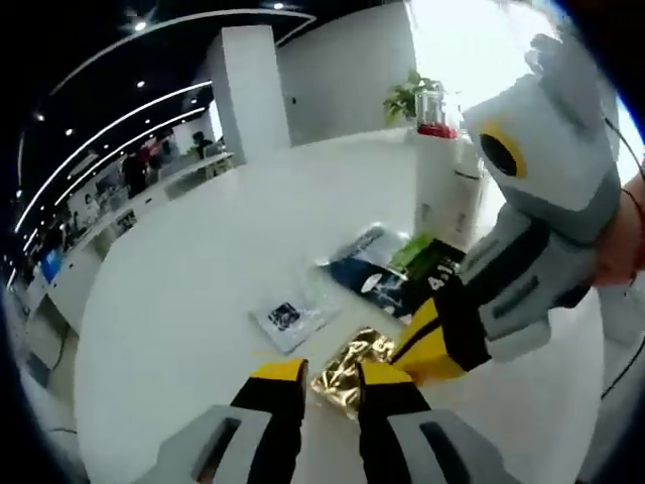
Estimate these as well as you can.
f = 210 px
Input: How much more remote from the camera is the spot at (364,216) than the spot at (512,210)? Tell me briefly.
Output: Just about 20.2 centimeters.
Input: Is the spot at (321,117) nearer to the camera than the spot at (293,222), or the other way round? Tell me briefly.
Output: The spot at (293,222) is closest.
Input: Which one is less deep in the scene, the spot at (385,111) or the spot at (362,279)? Tell me briefly.
Output: The spot at (362,279) is nearer the lens.
Input: Can you tell how far the spot at (379,366) is from the camera? Tell me briefly.
Output: About 9.8 centimeters.
Input: How far do you reckon the spot at (385,111) is from the spot at (321,117)? Tell me briefly.
Output: Just about 217.7 centimeters.
Input: How far is the spot at (379,366) away from the spot at (364,216)? Tell me briefly.
Output: ~23.0 centimeters
Input: What distance is there between the spot at (293,222) and the spot at (512,210)? Tell me briefly.
Output: ~27.5 centimeters
